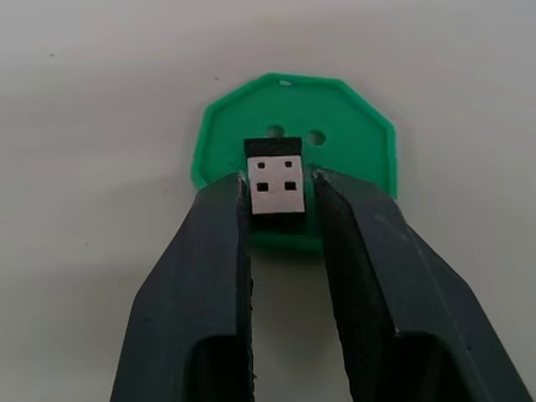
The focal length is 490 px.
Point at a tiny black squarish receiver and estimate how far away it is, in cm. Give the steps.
Position in the image: (277, 186)
Edge pixels: (248, 178), (302, 175)
Apparent span = √((302 − 248)² + (178 − 175)²) = 54 px
Physical span ≈ 1.1 cm
Distance = focal length × physical span / apparent span = 490 × 1.1 / 54 = 10.0 cm
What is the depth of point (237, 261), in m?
0.068
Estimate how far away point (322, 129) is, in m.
0.119
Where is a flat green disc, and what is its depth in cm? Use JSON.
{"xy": [294, 127], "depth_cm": 11.9}
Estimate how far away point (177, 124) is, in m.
0.131
